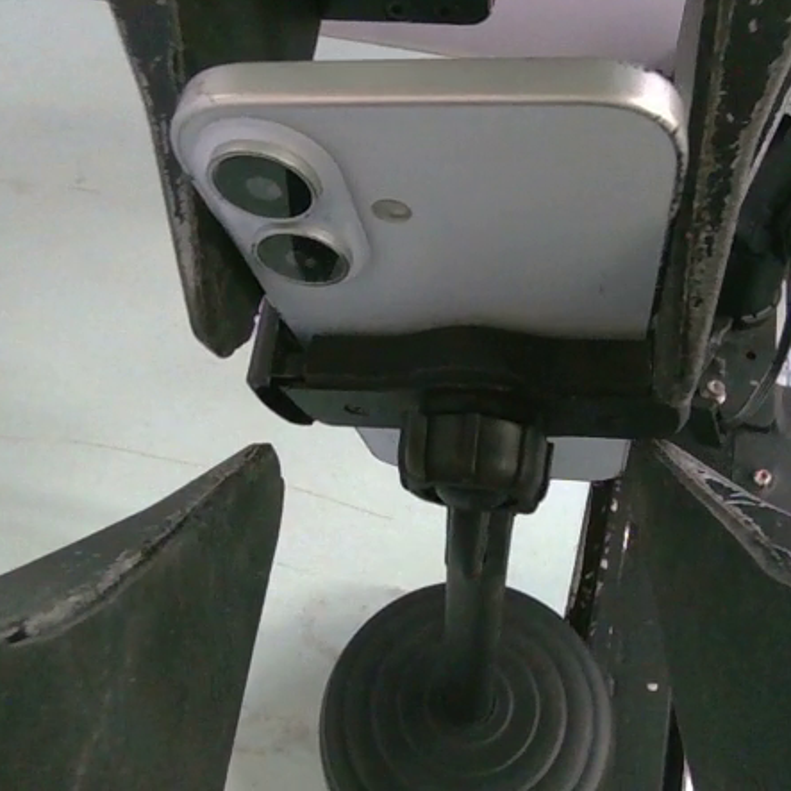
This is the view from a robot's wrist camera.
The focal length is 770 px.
Estimate the distance from the camera to the clamp stand at 463,736. Roughly is fine. ~0.27 metres
To grasp the phone at 436,191, what opening width is needed? Roughly is fine. ~0.07 metres
